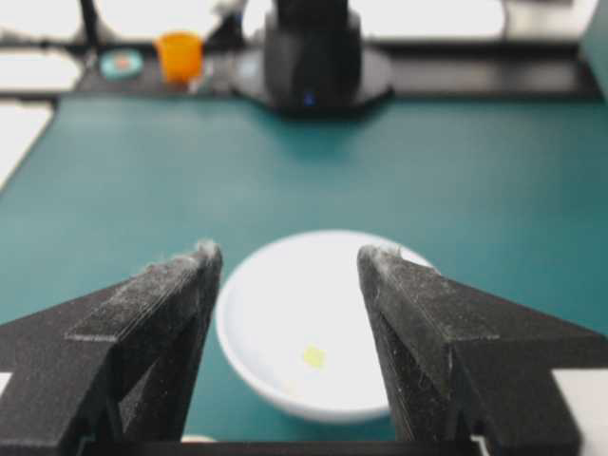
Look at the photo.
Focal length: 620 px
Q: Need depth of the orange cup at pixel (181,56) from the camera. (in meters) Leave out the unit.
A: 0.784
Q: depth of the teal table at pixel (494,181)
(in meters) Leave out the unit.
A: 0.624
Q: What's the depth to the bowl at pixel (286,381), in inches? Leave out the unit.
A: 16.1
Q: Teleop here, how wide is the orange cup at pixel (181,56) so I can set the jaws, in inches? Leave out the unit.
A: 2.2
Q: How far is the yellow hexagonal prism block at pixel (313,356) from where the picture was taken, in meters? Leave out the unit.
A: 0.423
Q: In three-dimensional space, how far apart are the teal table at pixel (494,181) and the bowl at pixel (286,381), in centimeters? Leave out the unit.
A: 33.4
